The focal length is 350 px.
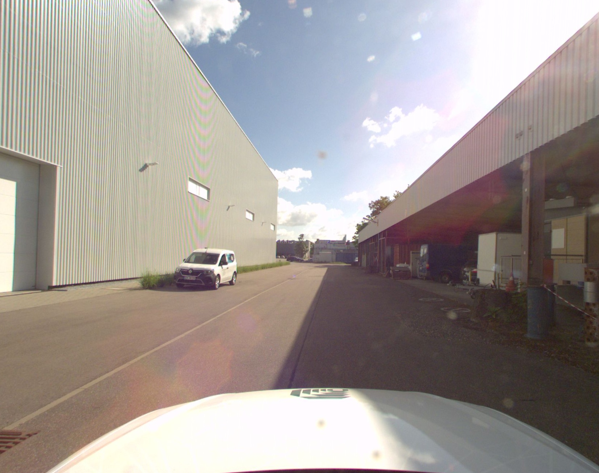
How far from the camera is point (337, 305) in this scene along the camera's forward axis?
11.1 metres

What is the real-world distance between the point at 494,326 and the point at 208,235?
24.1 m

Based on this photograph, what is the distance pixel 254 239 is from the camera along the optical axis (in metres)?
44.6

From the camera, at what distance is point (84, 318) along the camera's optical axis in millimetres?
8403

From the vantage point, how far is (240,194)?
123 feet

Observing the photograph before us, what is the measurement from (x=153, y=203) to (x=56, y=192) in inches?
268

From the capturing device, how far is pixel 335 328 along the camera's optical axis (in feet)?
24.1

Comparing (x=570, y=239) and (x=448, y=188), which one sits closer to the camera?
(x=570, y=239)

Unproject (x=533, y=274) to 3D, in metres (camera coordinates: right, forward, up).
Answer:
(5.43, 7.94, -0.88)

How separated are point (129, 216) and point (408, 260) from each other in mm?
19848

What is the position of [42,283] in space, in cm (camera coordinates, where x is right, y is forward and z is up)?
(-905, 1287, -167)

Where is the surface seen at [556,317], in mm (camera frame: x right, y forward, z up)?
(5476, 7211, -1714)

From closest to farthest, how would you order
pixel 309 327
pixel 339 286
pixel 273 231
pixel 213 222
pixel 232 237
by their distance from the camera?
pixel 309 327 → pixel 339 286 → pixel 213 222 → pixel 232 237 → pixel 273 231

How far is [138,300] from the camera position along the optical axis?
11609 mm

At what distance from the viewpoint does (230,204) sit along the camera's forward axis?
34.4m

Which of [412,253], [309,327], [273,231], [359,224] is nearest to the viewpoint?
[309,327]

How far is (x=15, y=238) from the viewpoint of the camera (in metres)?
12.2

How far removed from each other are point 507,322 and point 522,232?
2.15 meters

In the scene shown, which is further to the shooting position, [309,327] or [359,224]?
[359,224]

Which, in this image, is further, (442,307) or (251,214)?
(251,214)

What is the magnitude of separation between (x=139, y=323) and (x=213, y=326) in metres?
1.68

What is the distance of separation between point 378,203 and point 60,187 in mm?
61372

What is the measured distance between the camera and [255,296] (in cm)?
1384
